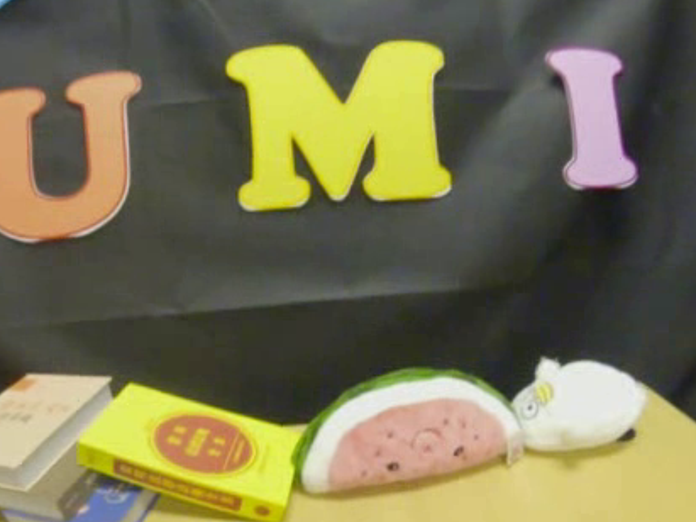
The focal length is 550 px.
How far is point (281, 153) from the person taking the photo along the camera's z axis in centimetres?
85.2

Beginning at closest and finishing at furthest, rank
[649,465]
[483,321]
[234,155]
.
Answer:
[649,465]
[234,155]
[483,321]

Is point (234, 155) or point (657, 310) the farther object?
point (657, 310)

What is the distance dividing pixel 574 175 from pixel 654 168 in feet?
0.66

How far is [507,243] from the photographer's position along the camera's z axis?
917 mm

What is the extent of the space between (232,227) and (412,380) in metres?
0.40

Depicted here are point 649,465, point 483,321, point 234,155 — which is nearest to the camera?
point 649,465

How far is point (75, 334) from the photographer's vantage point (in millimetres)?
831

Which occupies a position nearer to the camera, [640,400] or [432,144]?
[640,400]

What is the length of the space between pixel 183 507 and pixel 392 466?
0.27 metres

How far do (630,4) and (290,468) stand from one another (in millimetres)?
1131

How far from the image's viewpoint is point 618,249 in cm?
96.2

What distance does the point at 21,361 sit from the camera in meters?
0.81

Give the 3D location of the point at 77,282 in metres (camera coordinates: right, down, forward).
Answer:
(-0.445, 0.032, 0.823)

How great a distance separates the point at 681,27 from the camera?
89.6 centimetres

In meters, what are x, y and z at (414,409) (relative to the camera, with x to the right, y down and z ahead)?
(0.082, 0.203, 0.634)

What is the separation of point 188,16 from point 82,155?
0.32m

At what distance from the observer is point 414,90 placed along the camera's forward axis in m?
0.86

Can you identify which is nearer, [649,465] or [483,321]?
[649,465]

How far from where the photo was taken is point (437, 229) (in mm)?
903

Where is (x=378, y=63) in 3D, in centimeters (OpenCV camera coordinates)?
(5.4, -37.5, 84.8)

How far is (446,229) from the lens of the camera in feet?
2.97

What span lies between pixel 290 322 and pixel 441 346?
268 mm
